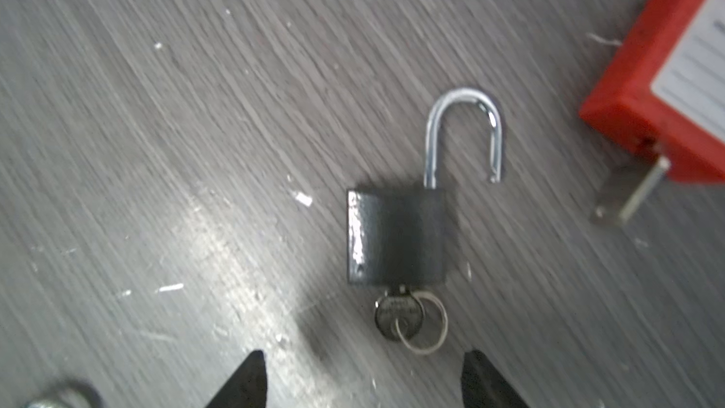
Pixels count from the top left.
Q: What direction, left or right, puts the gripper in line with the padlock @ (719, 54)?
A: Right.
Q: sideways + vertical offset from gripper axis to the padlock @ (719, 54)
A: Right by 3.7 inches, up by 3.0 inches.
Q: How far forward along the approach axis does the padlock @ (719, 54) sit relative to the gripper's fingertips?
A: 1.1 inches.
